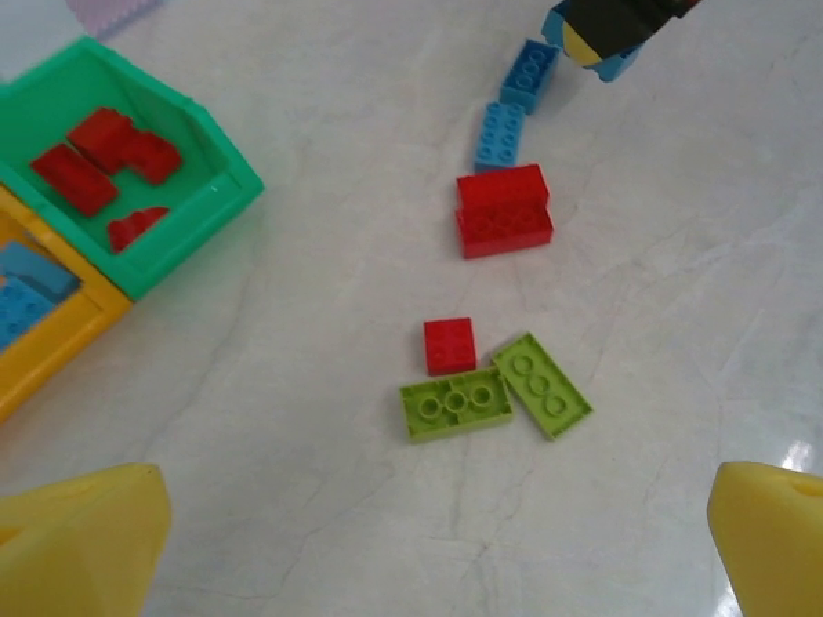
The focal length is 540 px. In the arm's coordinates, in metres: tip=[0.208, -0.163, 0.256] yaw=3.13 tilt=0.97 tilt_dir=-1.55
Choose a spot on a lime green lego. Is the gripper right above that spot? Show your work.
Lime green lego: at (554, 402)
Spot straight below the gripper: (456, 563)
Error right in the image ≈ 0.062 m
Error up in the image ≈ 0.088 m
Image right, in the arm's axes = (cos(yaw), sin(yaw)) = (cos(3.13), sin(3.13)) = (-1.000, 0.012)
Image up, in the arm's axes = (-sin(yaw), cos(yaw)) = (-0.012, -1.000)
Move = error right × image right + error up × image up = 0.062 × (-1.000, 0.012) + 0.088 × (-0.012, -1.000) = (-0.063, -0.087) m
New position = tip + move = (0.208, -0.163) + (-0.063, -0.087) = (0.145, -0.250) m
Distance to move = √((-0.063)² + (-0.087)²) = 0.107 m
Lined up (within 0.02 m)? 0.107 ≥ 0.02, so no
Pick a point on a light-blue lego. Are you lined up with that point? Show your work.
Light-blue lego: at (504, 119)
Spot straight below the gripper: (456, 563)
Error right in the image ≈ 0.046 m
Error up in the image ≈ 0.313 m
Image right, in the arm's axes = (cos(yaw), sin(yaw)) = (cos(3.13), sin(3.13)) = (-1.000, 0.012)
Image up, in the arm's axes = (-sin(yaw), cos(yaw)) = (-0.012, -1.000)
Move = error right × image right + error up × image up = 0.046 × (-1.000, 0.012) + 0.313 × (-0.012, -1.000) = (-0.050, -0.312) m
New position = tip + move = (0.208, -0.163) + (-0.050, -0.312) = (0.158, -0.475) m
Distance to move = √((-0.050)² + (-0.312)²) = 0.316 m
Lined up (within 0.02 m)? 0.316 ≥ 0.02, so no
